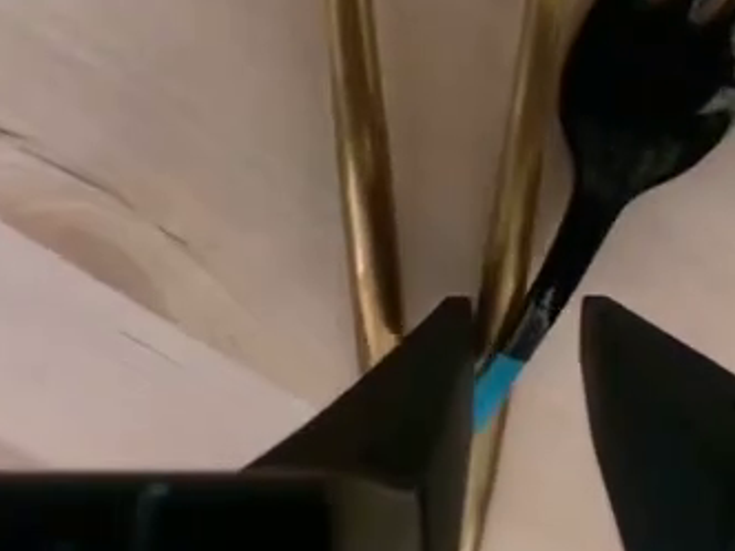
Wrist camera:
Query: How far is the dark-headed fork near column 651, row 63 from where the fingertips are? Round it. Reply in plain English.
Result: The straight-line distance between the gripper tips and the dark-headed fork near column 651, row 63 is 4 cm.
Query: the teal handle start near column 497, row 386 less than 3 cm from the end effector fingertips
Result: Yes.
